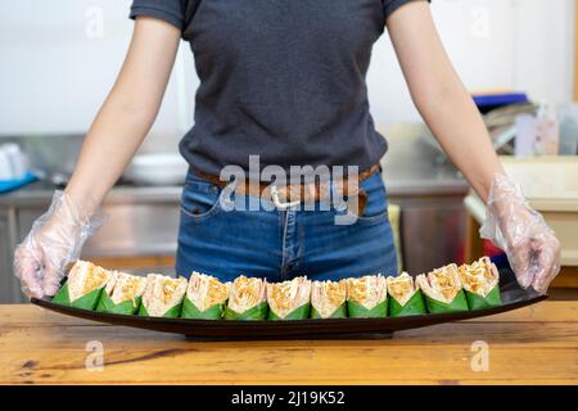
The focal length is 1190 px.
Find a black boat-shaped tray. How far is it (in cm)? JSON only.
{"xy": [302, 326], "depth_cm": 166.0}
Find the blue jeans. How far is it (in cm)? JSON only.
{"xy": [281, 238], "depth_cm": 188.3}
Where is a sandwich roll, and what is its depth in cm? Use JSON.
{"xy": [82, 285], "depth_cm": 168.7}
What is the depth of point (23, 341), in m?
1.736
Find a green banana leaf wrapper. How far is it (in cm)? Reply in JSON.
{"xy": [77, 302], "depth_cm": 167.7}
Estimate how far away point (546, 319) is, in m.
1.805
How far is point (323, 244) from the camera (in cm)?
189.8
